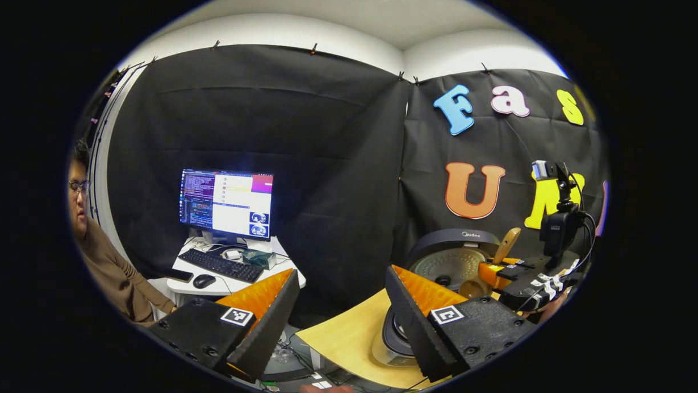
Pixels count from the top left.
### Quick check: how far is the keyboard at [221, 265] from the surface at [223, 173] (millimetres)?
around 374mm

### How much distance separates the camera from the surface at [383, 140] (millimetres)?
around 1004mm

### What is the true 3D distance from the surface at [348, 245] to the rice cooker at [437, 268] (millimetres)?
around 703mm

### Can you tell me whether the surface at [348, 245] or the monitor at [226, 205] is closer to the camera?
the monitor at [226, 205]

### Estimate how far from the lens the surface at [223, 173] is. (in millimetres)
around 527mm

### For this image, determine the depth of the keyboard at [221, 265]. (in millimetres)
around 474mm

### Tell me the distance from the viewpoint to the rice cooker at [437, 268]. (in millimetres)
around 327mm

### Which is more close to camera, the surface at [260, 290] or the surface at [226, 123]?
the surface at [260, 290]

